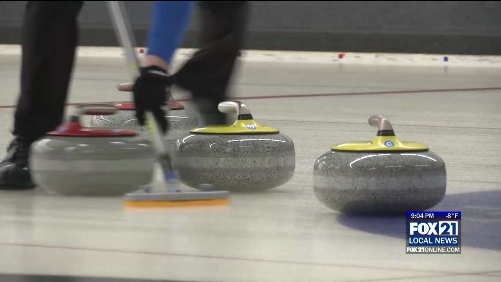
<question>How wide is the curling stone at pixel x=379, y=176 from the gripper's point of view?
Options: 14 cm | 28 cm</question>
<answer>28 cm</answer>
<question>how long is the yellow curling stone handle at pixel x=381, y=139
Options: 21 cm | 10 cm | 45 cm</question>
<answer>21 cm</answer>
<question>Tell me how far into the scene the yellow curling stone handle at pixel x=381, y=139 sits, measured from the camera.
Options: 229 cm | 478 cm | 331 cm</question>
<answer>331 cm</answer>
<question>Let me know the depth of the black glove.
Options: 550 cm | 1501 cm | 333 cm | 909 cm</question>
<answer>333 cm</answer>
